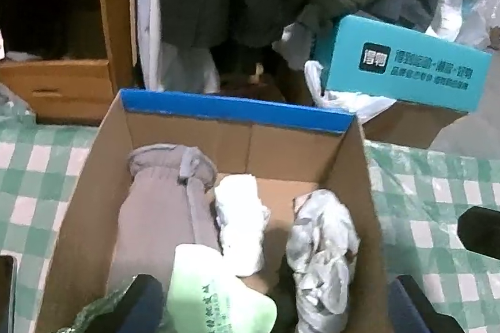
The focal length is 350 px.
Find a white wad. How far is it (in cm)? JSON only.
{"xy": [241, 222], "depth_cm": 31.7}
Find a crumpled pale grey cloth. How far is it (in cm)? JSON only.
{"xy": [322, 257], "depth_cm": 23.8}
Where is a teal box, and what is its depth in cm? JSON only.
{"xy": [402, 73], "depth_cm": 57.8}
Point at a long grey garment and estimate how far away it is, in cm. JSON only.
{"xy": [155, 222], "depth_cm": 29.6}
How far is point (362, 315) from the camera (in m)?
0.245
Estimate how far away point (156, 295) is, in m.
0.107
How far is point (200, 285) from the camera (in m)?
0.279
